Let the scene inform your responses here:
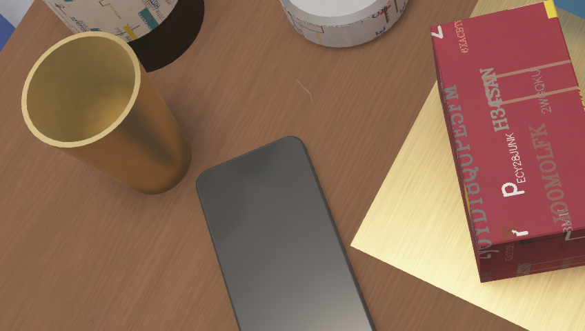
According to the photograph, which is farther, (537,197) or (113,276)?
(113,276)

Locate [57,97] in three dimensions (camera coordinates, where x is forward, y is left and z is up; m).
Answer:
(0.440, 0.134, 0.039)

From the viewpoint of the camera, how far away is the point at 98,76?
45.3cm

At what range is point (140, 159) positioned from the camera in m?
0.44

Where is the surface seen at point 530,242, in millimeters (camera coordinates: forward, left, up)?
(361, -112, -36)

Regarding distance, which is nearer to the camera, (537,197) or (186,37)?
(537,197)

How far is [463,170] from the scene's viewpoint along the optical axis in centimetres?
37.2

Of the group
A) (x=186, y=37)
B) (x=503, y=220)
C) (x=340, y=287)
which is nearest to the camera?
(x=503, y=220)

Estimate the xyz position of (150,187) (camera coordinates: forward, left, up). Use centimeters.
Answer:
(48.0, 8.8, -1.4)

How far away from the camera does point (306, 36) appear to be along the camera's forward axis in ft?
1.65

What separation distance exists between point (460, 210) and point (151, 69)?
0.755 feet

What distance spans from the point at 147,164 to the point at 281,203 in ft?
0.27

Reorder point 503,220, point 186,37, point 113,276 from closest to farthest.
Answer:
point 503,220
point 113,276
point 186,37

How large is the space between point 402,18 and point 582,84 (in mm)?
120

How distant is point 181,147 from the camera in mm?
477

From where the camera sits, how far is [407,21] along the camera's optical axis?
498 mm

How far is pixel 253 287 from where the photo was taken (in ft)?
1.47

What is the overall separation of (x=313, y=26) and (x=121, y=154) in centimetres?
14.7

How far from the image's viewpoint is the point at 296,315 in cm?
43.6

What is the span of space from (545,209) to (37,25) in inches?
15.45

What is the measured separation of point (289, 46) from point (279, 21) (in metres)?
0.02

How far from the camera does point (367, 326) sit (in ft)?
1.39
